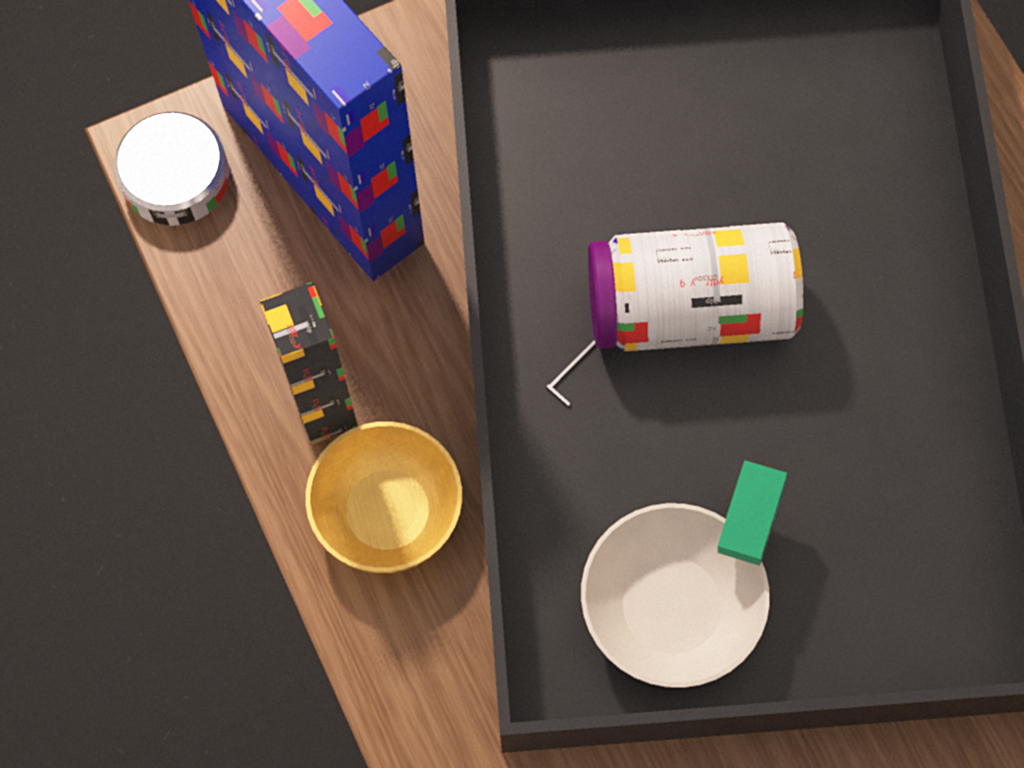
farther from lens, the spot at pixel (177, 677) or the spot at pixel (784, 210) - the spot at pixel (177, 677)
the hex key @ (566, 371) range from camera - 1.49 m
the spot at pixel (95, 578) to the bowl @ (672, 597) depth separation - 0.86 m
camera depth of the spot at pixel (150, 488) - 2.32 m
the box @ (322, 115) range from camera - 1.30 m
